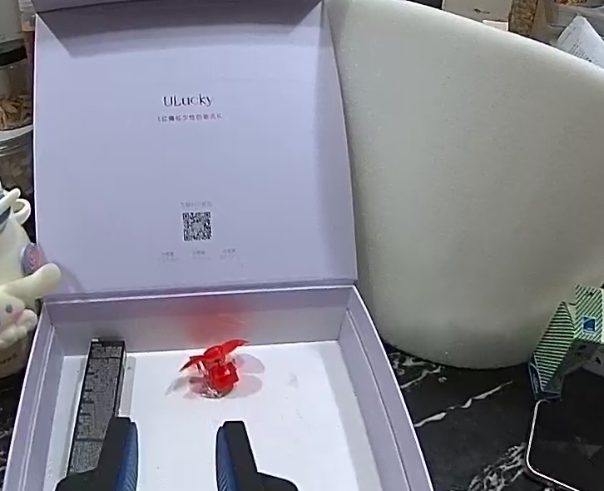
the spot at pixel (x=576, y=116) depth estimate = 27.2 centimeters.
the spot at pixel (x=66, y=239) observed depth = 31.9 centimeters.
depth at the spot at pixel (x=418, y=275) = 36.8 centimeters.
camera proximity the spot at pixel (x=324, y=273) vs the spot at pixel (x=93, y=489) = The spot at pixel (x=93, y=489).
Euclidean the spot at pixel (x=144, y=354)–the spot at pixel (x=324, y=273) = 14.4 centimeters.
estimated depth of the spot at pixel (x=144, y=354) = 35.6 centimeters.
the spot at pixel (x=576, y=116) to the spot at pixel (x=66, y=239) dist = 33.9 centimeters.
